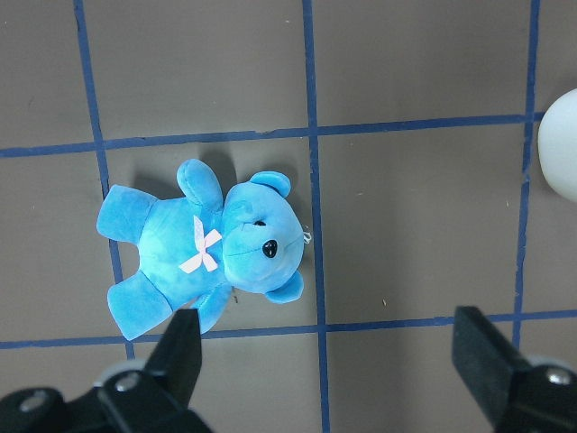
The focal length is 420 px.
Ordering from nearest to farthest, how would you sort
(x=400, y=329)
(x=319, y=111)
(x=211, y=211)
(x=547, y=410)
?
(x=547, y=410) < (x=211, y=211) < (x=319, y=111) < (x=400, y=329)

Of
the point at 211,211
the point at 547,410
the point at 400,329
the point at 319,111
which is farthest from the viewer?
the point at 400,329

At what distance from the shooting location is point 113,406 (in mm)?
94

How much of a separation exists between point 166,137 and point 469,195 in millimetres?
347

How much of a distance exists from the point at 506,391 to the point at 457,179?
39.4 cm

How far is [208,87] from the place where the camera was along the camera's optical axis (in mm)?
457

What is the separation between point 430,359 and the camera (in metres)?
0.501

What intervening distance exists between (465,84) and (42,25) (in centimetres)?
46.4

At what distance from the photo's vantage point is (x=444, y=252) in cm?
48.2

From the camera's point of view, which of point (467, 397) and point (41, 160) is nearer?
point (41, 160)

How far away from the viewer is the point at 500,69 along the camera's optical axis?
455mm

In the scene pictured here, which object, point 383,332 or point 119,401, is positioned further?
point 383,332

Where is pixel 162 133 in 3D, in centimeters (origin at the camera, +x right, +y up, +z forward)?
(-14.4, 9.1, 46.3)

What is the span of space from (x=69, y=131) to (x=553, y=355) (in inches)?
24.49

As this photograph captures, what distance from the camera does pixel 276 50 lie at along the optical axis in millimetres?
451

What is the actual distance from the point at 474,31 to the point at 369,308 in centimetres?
32.9

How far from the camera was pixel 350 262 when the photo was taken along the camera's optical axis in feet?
1.589

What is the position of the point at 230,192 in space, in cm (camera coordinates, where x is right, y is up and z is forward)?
(-6.5, 2.4, 43.9)

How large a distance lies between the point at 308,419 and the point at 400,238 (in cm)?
24.8

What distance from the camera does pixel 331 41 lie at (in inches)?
17.70

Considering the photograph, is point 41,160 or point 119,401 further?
point 41,160

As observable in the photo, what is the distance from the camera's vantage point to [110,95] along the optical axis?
0.458m

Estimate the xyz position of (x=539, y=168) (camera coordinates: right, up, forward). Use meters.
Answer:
(0.279, 0.054, 0.469)
